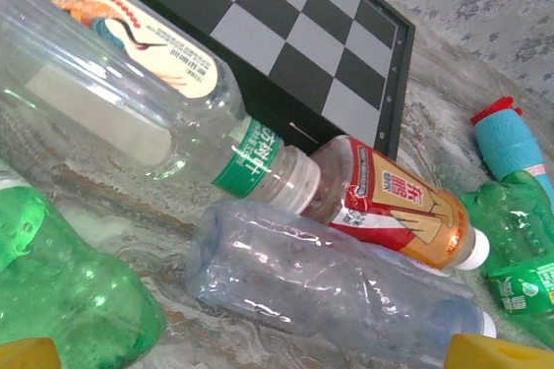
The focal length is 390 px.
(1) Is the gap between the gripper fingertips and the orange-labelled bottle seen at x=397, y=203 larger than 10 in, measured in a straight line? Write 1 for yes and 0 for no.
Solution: 0
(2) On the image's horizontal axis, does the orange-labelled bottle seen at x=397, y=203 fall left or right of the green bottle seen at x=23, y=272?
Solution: Right
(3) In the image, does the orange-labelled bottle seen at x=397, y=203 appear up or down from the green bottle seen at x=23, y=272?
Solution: Up
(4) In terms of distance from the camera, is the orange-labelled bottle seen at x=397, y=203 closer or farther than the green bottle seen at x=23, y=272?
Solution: Farther
